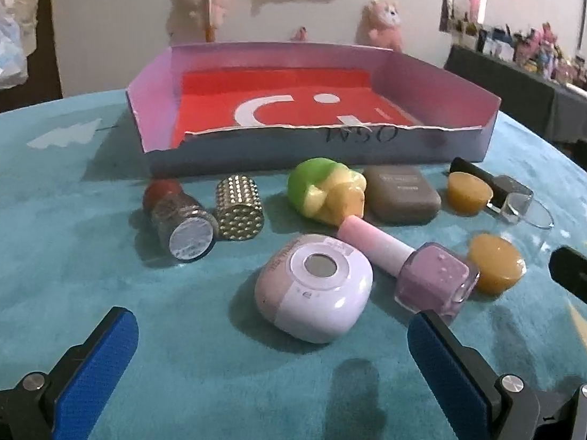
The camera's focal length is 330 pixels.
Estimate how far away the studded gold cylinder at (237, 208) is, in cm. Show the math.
Physical size ≈ 3.7 cm
Endpoints: (230, 175), (244, 240)
Apparent size = √((244 - 230)² + (240 - 175)²) = 66 px
Depth = focal length × physical size / apparent size = 330 × 3.7 / 66 = 18.5 cm
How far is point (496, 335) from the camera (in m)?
0.126
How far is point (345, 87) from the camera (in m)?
0.416
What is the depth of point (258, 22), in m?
1.164
